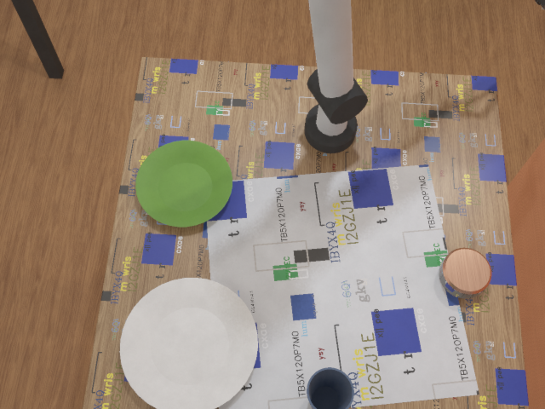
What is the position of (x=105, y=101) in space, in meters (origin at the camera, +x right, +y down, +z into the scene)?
(-0.601, -0.368, 2.395)

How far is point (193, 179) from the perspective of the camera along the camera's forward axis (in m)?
1.25

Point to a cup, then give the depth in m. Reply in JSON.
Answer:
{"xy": [329, 389], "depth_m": 1.094}

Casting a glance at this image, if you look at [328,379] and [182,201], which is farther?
[182,201]

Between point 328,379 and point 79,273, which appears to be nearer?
point 328,379

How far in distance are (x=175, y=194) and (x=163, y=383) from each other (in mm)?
344

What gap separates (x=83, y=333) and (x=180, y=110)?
3.329ft

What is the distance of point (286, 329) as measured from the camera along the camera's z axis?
3.736 feet

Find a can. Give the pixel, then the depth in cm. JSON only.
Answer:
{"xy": [465, 273], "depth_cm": 114.9}

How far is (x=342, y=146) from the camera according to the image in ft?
4.15

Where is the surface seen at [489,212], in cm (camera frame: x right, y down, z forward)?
(40.2, 1.5, 123.7)

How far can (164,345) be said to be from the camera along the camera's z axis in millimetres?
1120

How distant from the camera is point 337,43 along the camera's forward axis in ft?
3.23

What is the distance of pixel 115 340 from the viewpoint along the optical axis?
1126 millimetres

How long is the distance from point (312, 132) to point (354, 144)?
3.62 inches

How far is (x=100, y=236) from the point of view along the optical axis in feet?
7.15

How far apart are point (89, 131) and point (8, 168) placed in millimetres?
300

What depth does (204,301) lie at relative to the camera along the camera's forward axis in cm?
114.8

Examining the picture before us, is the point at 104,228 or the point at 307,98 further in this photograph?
the point at 104,228
